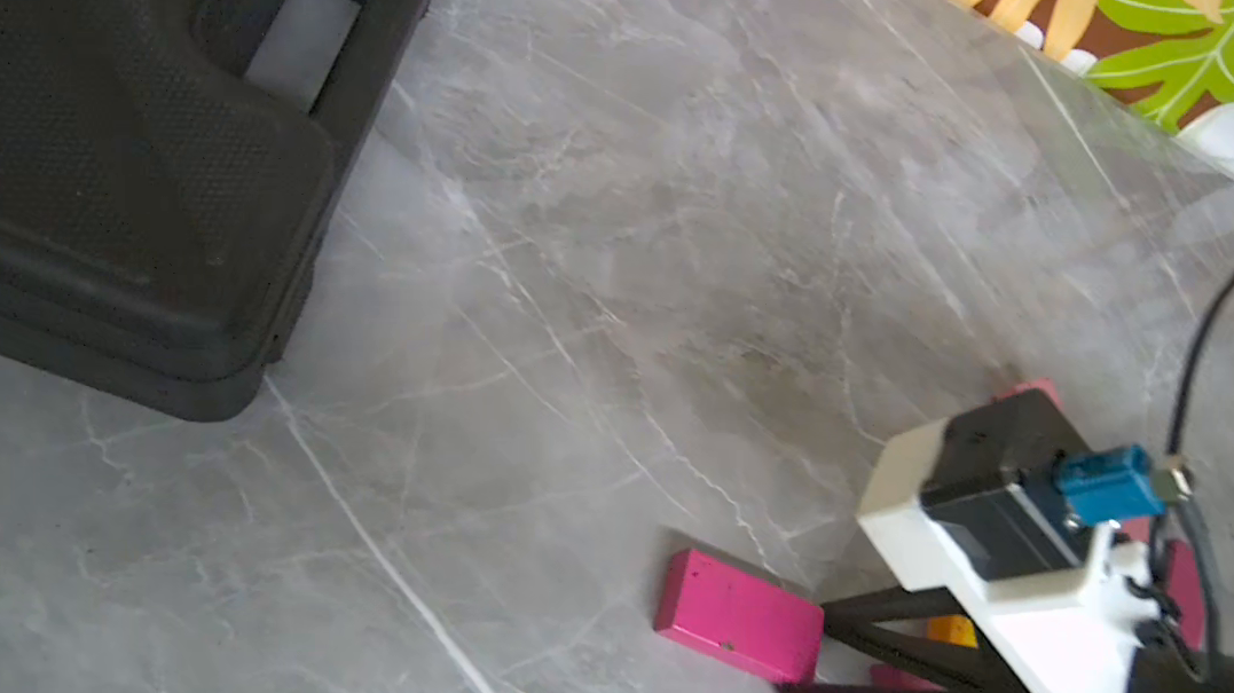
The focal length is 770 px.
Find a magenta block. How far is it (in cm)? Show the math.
Pixel: (728, 614)
Opposite edges: (663, 586), (817, 654)
Size in the image = √((817 - 663)² + (654 - 586)²) = 168 px
True size ≈ 6.3 cm
Distance = focal length · true size / size in the image = 770 · 6.3 / 168 = 28.9 cm
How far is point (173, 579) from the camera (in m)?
0.213
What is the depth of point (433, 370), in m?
0.263
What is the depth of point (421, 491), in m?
0.250
